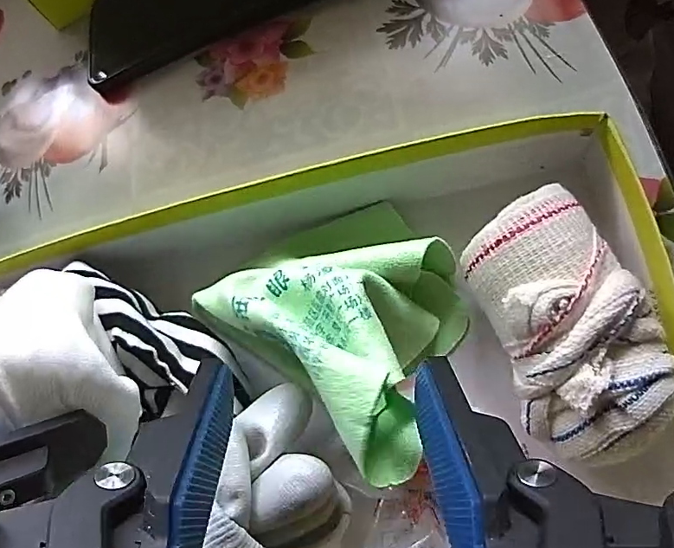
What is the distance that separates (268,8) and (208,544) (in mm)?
224

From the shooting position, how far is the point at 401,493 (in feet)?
0.483

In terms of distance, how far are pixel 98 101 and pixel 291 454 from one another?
0.207 metres

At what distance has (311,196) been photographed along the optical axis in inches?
7.14

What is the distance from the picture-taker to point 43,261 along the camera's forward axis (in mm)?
193

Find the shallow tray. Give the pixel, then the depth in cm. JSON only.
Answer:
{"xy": [643, 220], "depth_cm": 14.3}

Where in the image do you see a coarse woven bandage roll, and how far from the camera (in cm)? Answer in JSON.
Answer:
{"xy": [571, 330], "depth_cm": 12.9}

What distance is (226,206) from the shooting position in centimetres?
18.0

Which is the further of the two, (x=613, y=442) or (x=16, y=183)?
(x=16, y=183)

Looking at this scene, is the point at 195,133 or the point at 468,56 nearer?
the point at 468,56

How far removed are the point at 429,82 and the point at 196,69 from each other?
0.367ft

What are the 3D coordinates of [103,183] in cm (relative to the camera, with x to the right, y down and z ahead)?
(-11.0, -4.1, 23.1)

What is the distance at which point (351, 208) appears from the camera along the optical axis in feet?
0.625

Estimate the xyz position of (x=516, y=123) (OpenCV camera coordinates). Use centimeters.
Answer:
(5.7, -4.6, 15.6)

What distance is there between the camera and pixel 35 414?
0.411ft

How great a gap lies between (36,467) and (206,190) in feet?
0.443

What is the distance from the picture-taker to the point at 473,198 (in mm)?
185

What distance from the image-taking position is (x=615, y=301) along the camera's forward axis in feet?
0.410

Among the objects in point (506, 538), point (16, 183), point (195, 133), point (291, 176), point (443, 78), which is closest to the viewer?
point (506, 538)

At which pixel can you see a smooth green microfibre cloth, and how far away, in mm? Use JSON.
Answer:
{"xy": [346, 313], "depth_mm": 149}
